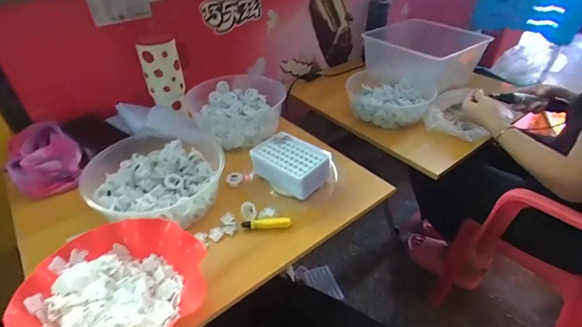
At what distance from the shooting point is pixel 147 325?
0.418m

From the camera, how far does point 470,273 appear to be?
1.119m

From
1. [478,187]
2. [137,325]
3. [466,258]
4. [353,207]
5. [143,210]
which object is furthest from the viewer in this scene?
[466,258]

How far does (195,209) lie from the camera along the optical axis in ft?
1.915

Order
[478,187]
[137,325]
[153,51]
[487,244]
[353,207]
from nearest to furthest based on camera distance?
[137,325] < [353,207] < [153,51] < [487,244] < [478,187]

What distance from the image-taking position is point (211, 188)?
0.598 m

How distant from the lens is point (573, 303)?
2.639 feet

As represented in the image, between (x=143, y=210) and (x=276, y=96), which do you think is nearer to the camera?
(x=143, y=210)

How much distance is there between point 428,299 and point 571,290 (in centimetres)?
47.1

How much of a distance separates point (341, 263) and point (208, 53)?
2.863ft

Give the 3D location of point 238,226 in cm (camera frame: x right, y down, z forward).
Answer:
(-9.0, 10.8, 56.9)

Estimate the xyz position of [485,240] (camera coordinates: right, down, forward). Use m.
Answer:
(0.510, 0.202, 0.874)

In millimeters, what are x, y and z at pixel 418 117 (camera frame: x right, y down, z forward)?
(341, -123, 887)

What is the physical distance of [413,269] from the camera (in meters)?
1.210

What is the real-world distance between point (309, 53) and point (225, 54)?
0.294 m

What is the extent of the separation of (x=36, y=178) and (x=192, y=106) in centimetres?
35.5

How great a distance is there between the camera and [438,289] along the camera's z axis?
117.3 cm

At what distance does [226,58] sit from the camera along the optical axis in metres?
1.093

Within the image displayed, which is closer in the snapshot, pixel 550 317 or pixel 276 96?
pixel 276 96

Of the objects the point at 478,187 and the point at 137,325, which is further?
the point at 478,187

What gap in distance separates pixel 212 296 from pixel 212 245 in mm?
84

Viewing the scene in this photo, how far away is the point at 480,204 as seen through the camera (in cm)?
101.7

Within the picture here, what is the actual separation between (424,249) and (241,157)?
2.666ft
